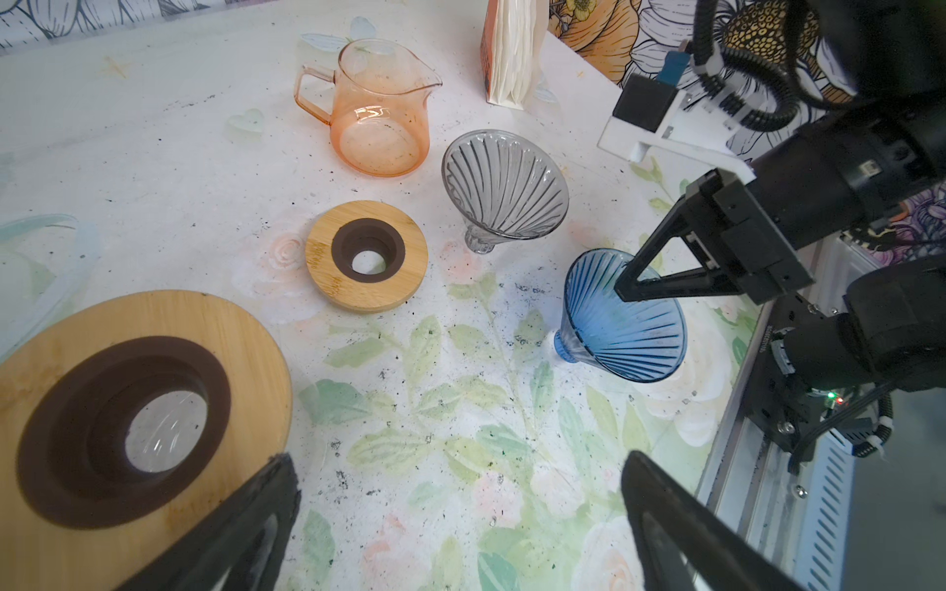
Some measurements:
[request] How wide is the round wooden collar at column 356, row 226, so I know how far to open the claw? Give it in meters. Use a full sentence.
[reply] To fit around the round wooden collar at column 356, row 226, the fingers should spread 0.098m.
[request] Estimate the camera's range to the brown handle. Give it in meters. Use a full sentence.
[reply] From the lens, the brown handle is about 0.325m away.
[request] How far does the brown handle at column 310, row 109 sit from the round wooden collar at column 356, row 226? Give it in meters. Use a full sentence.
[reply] The actual distance between the round wooden collar at column 356, row 226 and the brown handle at column 310, row 109 is close to 0.131m.
